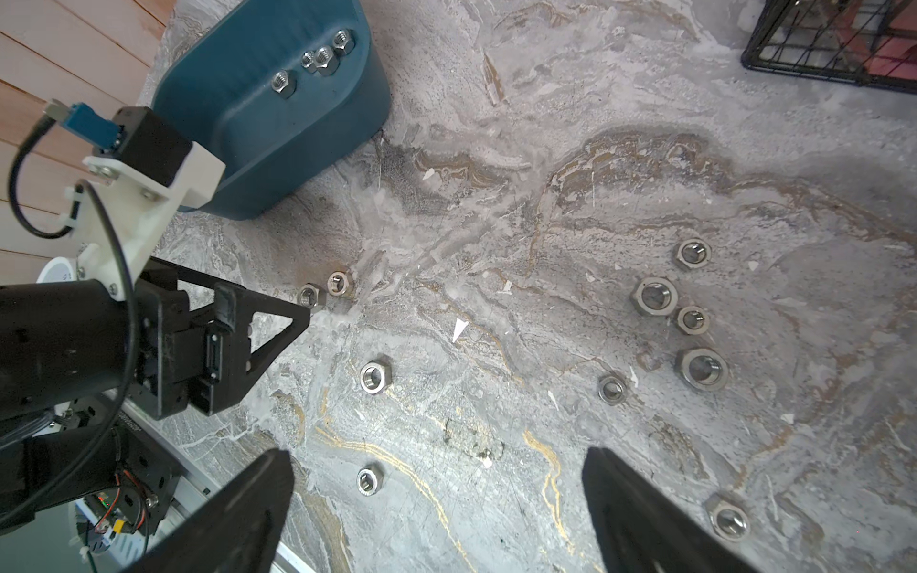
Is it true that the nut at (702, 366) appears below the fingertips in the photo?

No

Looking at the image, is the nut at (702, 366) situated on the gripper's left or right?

Right

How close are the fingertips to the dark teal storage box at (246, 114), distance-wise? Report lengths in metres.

0.434 m

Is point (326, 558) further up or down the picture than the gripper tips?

Down

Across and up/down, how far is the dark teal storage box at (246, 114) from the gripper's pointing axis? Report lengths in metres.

0.232 m to the left, 0.085 m up

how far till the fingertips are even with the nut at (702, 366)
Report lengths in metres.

0.101 m

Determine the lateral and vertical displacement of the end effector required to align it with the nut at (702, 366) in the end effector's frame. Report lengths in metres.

0.168 m to the right, 0.050 m down

